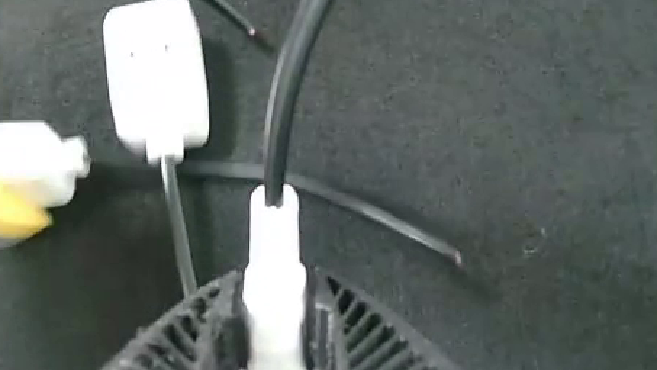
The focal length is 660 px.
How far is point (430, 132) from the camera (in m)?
0.214
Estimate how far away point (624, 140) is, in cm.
20.3
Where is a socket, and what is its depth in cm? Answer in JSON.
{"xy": [157, 71], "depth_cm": 21.6}
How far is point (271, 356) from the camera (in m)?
0.125
